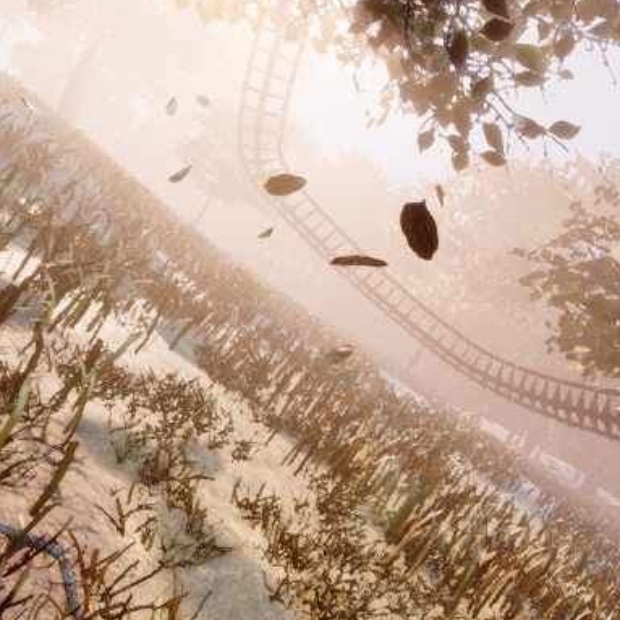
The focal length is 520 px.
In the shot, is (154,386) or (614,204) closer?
(154,386)

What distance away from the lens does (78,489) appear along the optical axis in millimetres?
4781

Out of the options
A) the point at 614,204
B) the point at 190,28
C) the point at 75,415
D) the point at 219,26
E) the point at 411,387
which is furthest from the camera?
the point at 219,26

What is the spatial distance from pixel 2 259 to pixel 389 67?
6.78 metres

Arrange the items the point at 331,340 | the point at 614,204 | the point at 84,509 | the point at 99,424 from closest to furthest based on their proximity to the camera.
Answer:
the point at 84,509 < the point at 99,424 < the point at 614,204 < the point at 331,340

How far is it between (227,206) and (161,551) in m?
72.4

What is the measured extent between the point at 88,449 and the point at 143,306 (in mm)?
6570

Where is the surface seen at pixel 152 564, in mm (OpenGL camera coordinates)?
(-1294, -2155, -4464)

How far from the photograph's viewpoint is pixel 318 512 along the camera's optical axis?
7911 millimetres

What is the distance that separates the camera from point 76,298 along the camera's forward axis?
7.40 meters

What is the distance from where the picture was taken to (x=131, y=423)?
6.55 metres

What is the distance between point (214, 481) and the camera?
6662mm

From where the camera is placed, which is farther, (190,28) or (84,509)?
(190,28)

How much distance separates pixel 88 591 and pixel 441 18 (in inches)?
262

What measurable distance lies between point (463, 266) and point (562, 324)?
29.6 meters

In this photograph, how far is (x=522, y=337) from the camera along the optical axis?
75736 millimetres

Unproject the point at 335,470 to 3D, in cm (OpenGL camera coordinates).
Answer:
(56, -312, -993)

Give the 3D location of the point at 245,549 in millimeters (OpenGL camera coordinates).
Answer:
(-664, -2596, -5606)

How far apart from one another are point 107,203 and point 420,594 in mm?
17208

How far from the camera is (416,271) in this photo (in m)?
51.6

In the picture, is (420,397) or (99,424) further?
(420,397)

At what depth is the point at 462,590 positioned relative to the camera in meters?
7.20

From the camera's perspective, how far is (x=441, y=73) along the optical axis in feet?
24.9
